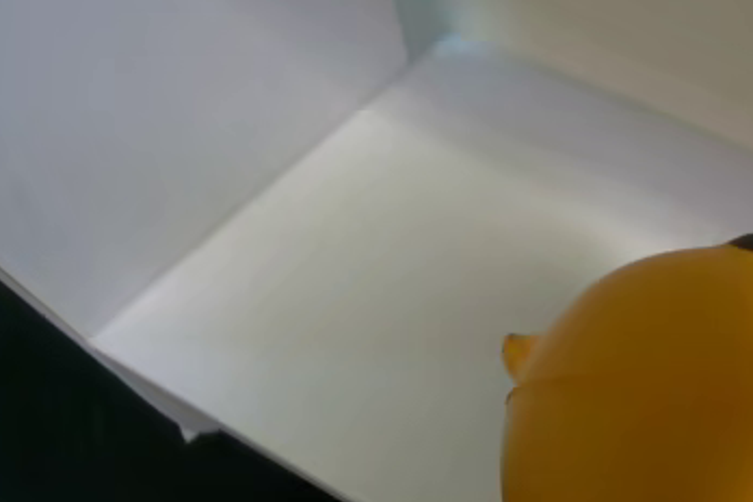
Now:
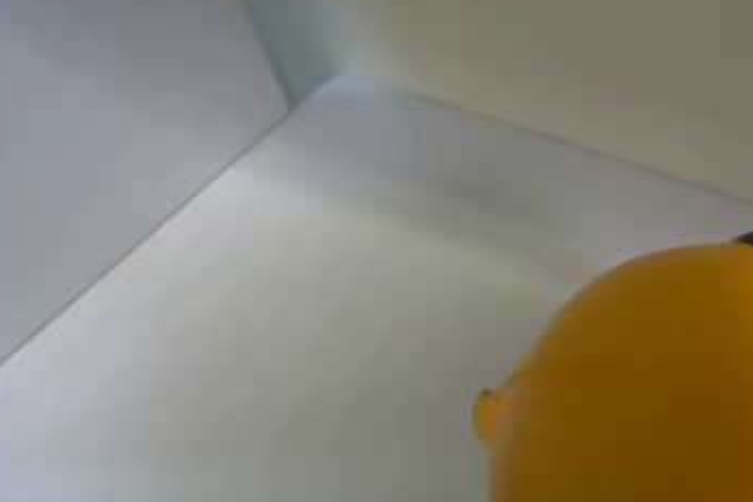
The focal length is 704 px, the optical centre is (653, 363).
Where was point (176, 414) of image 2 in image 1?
[315, 314]
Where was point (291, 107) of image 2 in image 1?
[412, 58]
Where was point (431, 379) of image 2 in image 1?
[527, 306]
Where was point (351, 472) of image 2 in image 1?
[459, 376]
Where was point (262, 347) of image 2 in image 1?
[386, 266]
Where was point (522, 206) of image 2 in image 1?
[610, 166]
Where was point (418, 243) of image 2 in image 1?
[519, 190]
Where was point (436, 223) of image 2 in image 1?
[535, 174]
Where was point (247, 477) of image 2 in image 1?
[374, 370]
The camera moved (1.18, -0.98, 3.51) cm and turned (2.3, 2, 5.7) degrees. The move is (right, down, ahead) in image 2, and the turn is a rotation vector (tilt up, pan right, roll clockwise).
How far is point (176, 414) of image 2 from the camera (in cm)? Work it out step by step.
Same point in image 1: (315, 314)
Lens distortion: small
With the camera's turn undone = (315, 314) rotated by (-2.3, -2, -5.7) degrees = (283, 377)
Disparity in x = 283 - 176 = 107 px
Pixels from centre = 283 - 653 = -370 px
Depth = (focal length × move right - pixels from centre × move ahead) / disparity = (704 × 1.18 - (-370) × 3.51) / 107 = (830.72 - (-1298.7)) / 107 = 2129.42 / 107 = 19.9 cm
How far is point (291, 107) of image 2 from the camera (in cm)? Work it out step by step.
Same point in image 1: (412, 58)
Lens distortion: small
With the camera's turn undone = (412, 58) rotated by (-2.3, -2, -5.7) degrees = (360, 114)
Disparity in x = 360 - 291 = 69 px
Pixels from centre = 360 - 653 = -293 px
Depth = (focal length × move right - pixels from centre × move ahead) / disparity = (704 × 1.18 - (-293) × 3.51) / 69 = (830.72 - (-1028.43)) / 69 = 1859.15 / 69 = 26.9 cm
